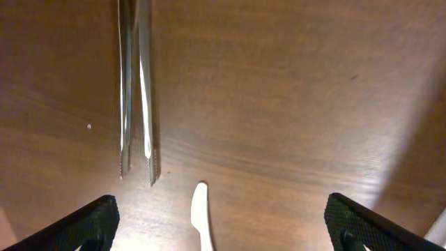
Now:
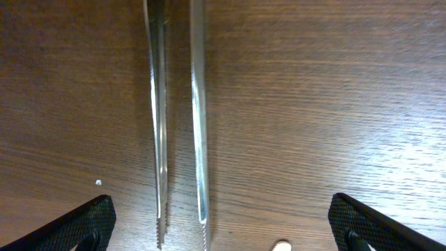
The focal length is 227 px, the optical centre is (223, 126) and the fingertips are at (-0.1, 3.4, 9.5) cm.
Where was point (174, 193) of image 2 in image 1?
[135, 139]
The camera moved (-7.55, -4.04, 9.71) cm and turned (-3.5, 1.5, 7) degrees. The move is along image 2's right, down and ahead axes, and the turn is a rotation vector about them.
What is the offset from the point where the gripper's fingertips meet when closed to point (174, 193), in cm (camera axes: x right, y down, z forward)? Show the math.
Match in image 1: (135, 139)
Lens distortion: small
Corrected for the turn = (135, 139) rotated by (3.5, -1.5, -7) degrees = (130, 136)
Disparity in y = 136 - 193 = -57 px
Pixels from centre = 136 - 126 = 10 px
Depth = (focal length × move down - pixels from centre × move ahead) / disparity = (227 × (-4.04) - 10 × 9.71) / (-57) = (-917.08 - 97.1) / (-57) = -1014.18 / (-57) = 17.8 cm
Right of the camera = (x - centre x) × depth / focal length = (174 - 223) × 17.8 / 227 = -3.8 cm
Down from the camera = (y - centre y) × depth / focal length = (193 - 126) × 17.8 / 227 = 5.3 cm
From the fingertips = (right, down, depth) - fingertips = (-3.8, 5.3, 17.8) - (-0.1, 3.4, 9.5) = (-3.7, 1.9, 8.3) cm
Between the fingers? no
